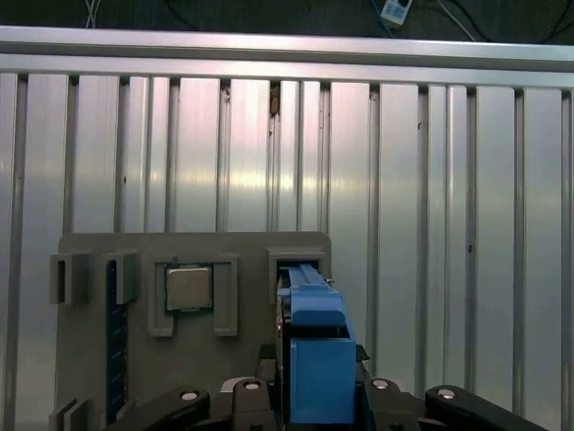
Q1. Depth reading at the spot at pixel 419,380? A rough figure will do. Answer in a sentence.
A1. The spot at pixel 419,380 lies at roughly 29 cm from the camera.

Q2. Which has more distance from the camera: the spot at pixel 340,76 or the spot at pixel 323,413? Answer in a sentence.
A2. Of the pair the spot at pixel 323,413 and the spot at pixel 340,76, the one farther out is the spot at pixel 340,76.

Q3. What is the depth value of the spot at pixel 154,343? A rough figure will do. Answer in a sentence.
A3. In camera coordinates, the spot at pixel 154,343 has a depth of 27 cm.

